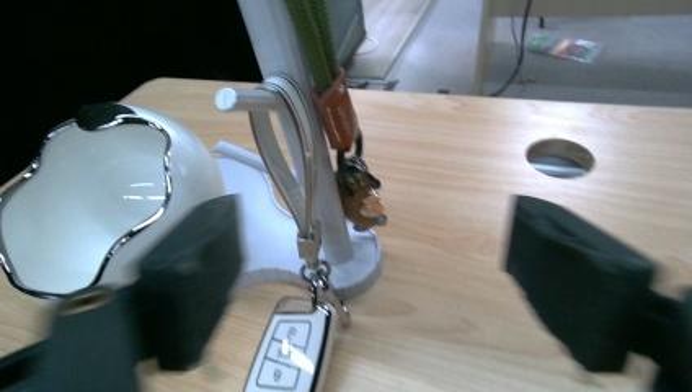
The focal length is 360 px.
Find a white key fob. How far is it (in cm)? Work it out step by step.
Position in the image: (294, 351)
Edge pixels: (263, 341), (329, 358)
Apparent span = √((329 - 263)² + (358 - 341)²) = 68 px
Actual span ≈ 3.7 cm
Depth = focal length · actual span / apparent span = 360 · 3.7 / 68 = 19.6 cm
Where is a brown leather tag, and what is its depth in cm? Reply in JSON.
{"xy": [335, 106], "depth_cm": 15.6}
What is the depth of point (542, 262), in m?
0.074
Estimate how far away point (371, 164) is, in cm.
32.2
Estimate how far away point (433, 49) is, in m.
1.876
